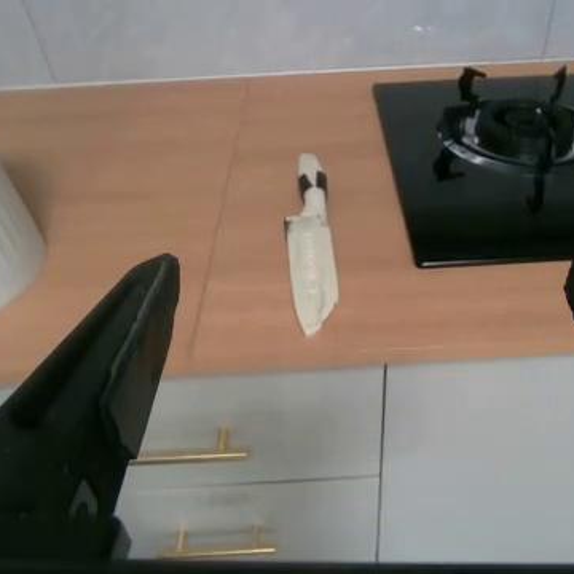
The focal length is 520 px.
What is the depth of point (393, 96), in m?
0.76
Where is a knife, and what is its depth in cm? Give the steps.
Position in the image: (306, 230)
Edges: (287, 246), (330, 242)
Apparent size = √((330 − 287)² + (246 − 242)²) = 43 px
Real size ≈ 4.1 cm
Distance = focal length × real size ÷ apparent size = 520 × 4.1 ÷ 43 = 49.6 cm
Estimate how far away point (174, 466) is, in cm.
56.5
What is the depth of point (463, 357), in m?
0.44
